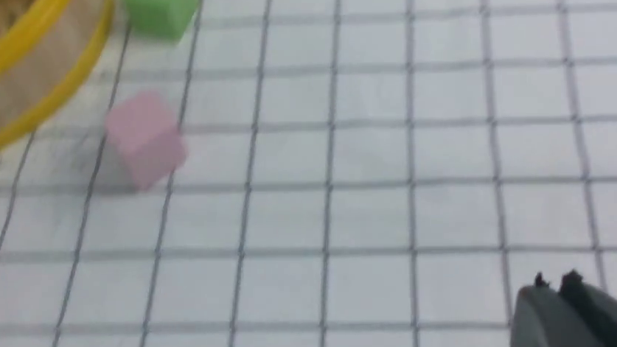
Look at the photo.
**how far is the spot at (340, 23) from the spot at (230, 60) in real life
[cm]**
7.6 cm.

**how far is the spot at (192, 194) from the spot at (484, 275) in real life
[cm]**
17.1 cm.

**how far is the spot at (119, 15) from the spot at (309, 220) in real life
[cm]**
21.0 cm.

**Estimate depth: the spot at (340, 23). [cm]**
44.3 cm.

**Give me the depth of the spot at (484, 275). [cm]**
35.4 cm.

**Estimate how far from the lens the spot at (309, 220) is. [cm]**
37.9 cm.

